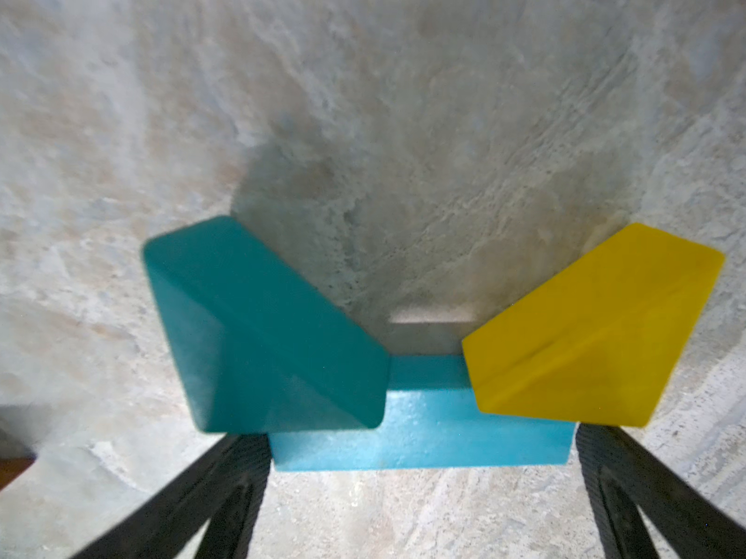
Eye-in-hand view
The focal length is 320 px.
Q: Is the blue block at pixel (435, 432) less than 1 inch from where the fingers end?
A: yes
